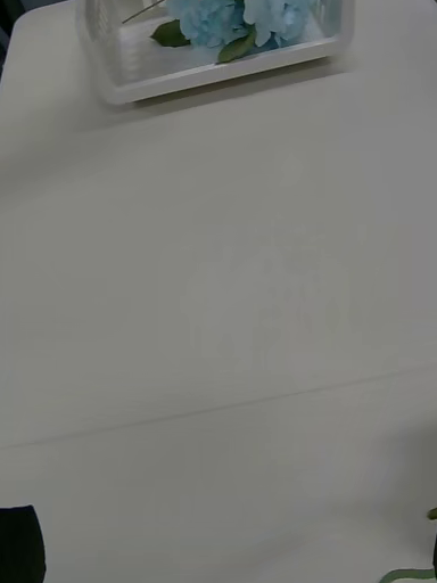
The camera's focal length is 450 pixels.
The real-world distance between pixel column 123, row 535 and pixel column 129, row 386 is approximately 12.8 cm.
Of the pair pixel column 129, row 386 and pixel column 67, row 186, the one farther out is pixel column 67, row 186.
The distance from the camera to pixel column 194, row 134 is 61.9 cm.
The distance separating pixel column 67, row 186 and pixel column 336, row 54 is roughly 43.9 cm.
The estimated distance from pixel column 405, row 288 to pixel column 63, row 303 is 36.2 cm.
